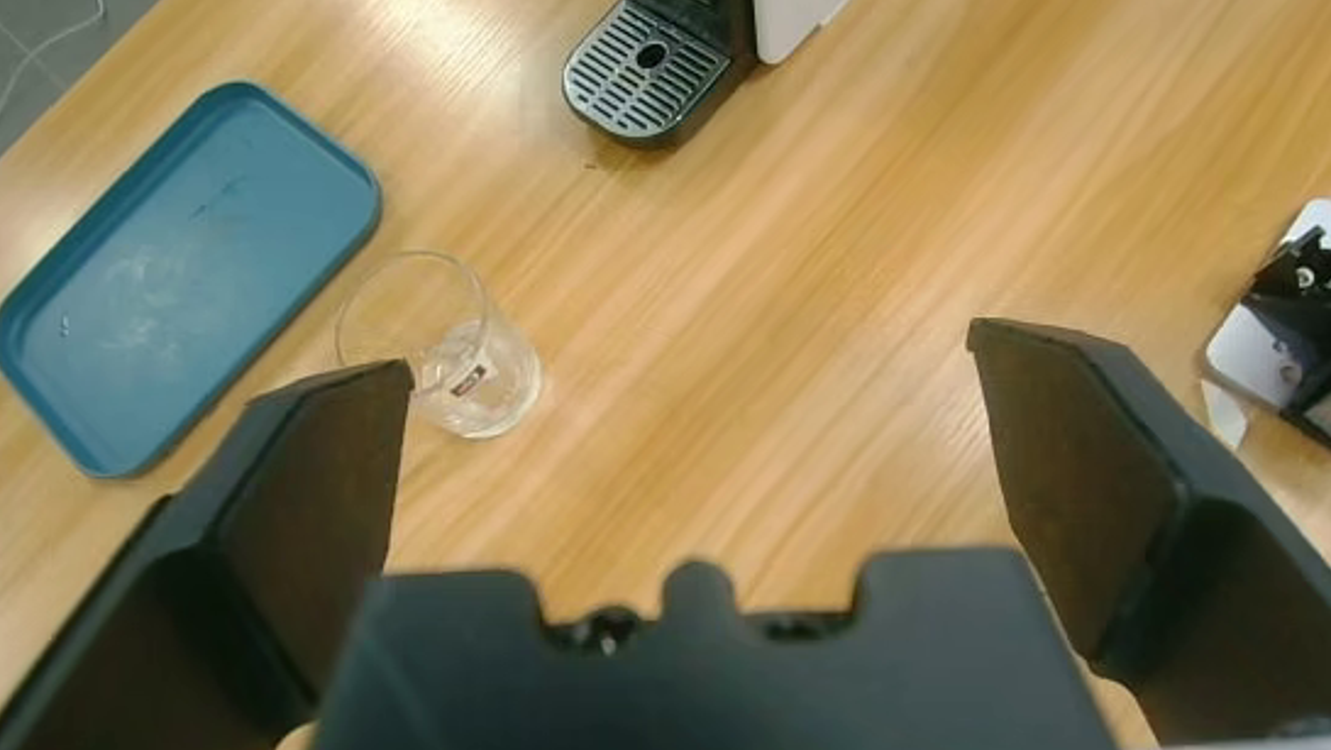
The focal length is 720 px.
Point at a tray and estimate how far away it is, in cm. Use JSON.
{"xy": [177, 269], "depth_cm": 45.0}
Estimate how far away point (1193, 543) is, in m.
0.074
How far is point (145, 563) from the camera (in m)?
0.070
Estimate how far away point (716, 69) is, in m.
0.407
